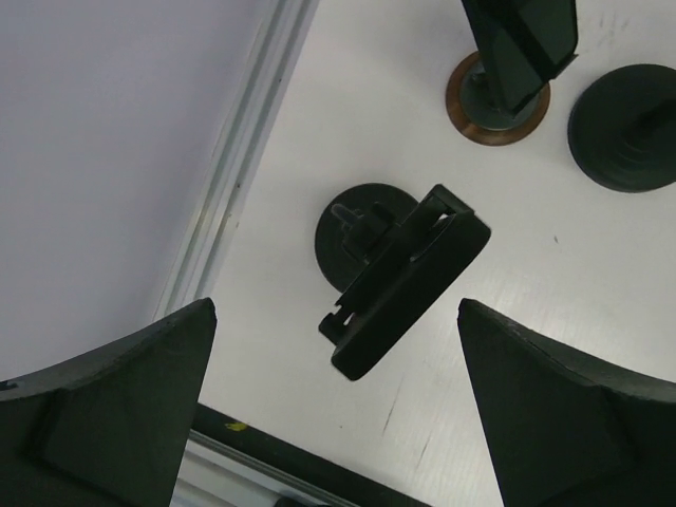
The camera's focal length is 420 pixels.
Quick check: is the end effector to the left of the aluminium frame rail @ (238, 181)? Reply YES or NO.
NO

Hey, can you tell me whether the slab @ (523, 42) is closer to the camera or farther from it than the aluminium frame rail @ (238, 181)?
closer

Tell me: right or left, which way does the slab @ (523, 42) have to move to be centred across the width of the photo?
left

